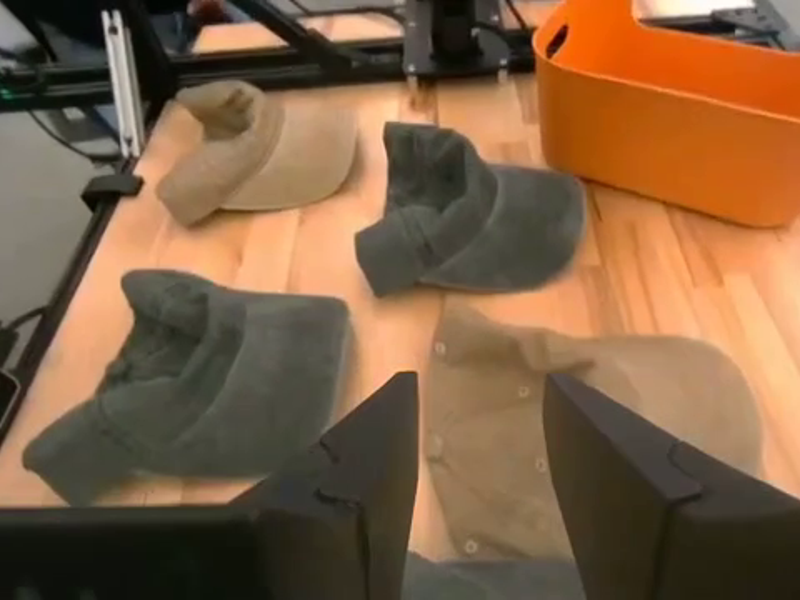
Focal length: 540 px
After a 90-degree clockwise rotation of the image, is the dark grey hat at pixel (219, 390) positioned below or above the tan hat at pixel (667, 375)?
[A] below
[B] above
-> [B] above
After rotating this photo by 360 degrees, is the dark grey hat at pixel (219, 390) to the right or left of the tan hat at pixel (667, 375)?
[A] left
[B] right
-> [A] left
